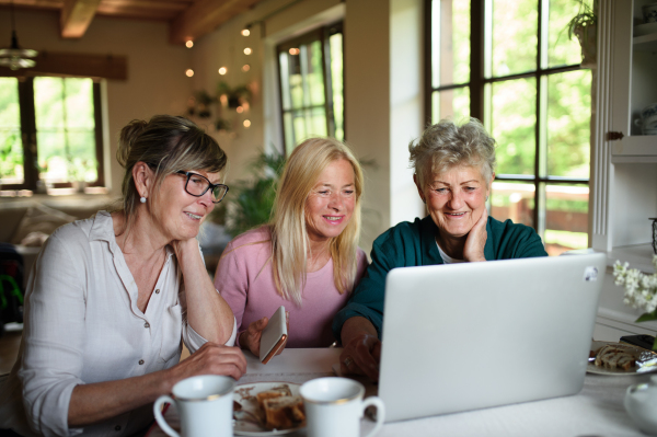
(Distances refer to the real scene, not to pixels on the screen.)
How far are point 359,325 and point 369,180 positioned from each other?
239 centimetres

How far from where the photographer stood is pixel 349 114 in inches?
152

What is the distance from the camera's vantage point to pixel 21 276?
387cm

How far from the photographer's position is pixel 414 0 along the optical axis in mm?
3344

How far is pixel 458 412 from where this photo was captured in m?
0.92

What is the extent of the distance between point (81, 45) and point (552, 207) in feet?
20.2

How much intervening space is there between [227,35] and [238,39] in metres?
0.35

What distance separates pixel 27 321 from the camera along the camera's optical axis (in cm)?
111

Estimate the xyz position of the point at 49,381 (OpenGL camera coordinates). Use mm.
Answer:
(-537, -315, -1026)

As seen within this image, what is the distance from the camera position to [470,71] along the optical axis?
3070 mm

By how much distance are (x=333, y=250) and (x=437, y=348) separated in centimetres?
95

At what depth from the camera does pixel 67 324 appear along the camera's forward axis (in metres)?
1.10

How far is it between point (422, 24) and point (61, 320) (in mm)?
2934

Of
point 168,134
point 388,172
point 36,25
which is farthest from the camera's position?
point 36,25

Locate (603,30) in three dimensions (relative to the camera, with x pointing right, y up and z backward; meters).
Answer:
(0.98, 0.67, -1.89)

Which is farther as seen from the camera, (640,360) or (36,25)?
(36,25)

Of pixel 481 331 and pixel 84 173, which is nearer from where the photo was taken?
pixel 481 331

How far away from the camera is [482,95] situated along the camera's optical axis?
3.02 m

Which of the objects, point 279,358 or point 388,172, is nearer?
point 279,358

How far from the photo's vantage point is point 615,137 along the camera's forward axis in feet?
6.16

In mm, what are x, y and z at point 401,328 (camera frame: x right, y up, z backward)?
(111, -167, -812)

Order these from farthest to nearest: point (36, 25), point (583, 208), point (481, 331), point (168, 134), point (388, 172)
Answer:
point (36, 25) > point (388, 172) > point (583, 208) > point (168, 134) > point (481, 331)

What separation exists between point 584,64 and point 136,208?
1717mm
